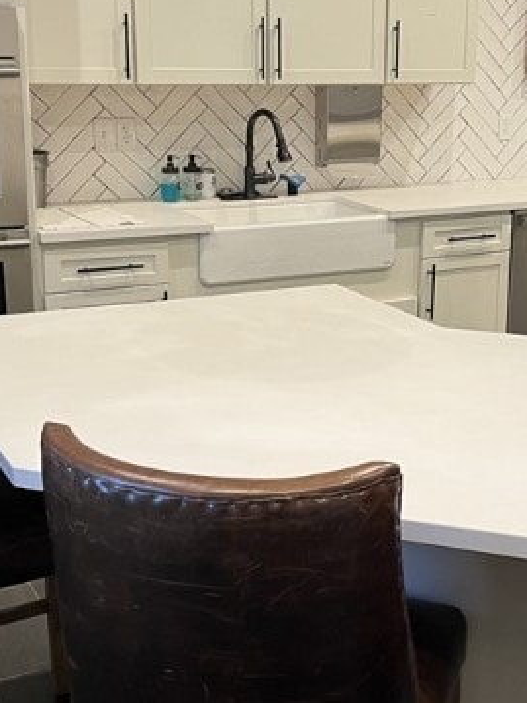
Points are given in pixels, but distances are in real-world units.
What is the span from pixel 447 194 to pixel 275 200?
0.72 metres

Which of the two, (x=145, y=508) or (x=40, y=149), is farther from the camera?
(x=40, y=149)

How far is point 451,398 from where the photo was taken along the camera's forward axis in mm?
1728

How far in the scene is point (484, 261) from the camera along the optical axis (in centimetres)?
406

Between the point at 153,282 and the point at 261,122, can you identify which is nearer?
the point at 153,282

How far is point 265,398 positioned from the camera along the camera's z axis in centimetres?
173

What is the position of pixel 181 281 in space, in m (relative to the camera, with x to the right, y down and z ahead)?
(-0.27, -0.24, 3.57)

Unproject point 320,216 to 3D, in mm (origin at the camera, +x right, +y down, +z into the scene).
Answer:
(226, -534, 4118)

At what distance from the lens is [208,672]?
1172 mm

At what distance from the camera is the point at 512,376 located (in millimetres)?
1851

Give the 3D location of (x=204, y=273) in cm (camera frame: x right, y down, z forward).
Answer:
(-20, -27, 358)

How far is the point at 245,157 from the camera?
414cm

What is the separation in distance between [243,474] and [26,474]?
29 centimetres

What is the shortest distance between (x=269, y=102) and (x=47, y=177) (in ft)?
3.07

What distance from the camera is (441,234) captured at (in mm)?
3951

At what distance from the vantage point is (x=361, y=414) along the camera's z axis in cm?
166

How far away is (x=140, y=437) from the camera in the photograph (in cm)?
156

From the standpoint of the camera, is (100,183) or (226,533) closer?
(226,533)

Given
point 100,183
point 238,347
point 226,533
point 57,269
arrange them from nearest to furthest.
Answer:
point 226,533 → point 238,347 → point 57,269 → point 100,183

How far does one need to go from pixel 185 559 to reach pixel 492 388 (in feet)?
2.72

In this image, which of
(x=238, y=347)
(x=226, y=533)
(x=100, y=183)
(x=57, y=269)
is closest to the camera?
(x=226, y=533)

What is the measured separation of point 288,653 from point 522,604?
2.02ft

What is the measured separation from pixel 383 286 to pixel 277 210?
51 centimetres
